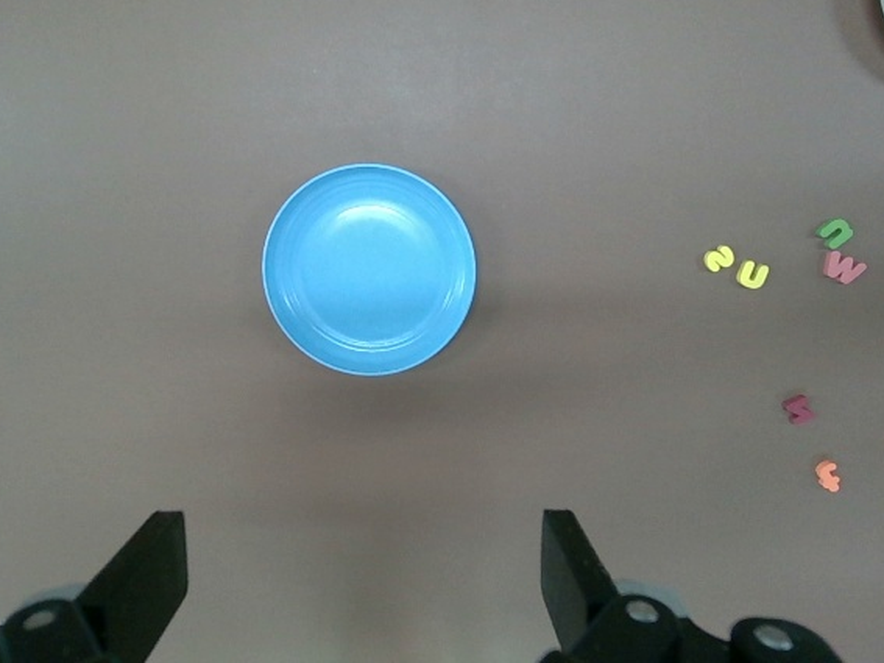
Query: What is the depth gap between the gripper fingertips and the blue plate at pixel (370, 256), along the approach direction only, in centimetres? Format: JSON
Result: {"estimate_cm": 41.4}
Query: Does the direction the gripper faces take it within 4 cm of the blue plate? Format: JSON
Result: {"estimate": false}
